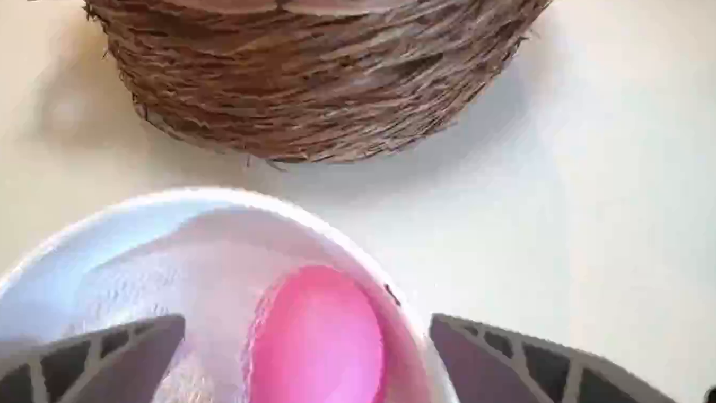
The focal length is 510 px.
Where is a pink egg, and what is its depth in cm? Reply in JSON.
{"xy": [317, 366], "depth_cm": 12.9}
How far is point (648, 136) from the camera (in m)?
0.233
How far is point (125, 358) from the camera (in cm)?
9.5
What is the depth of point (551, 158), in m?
0.227
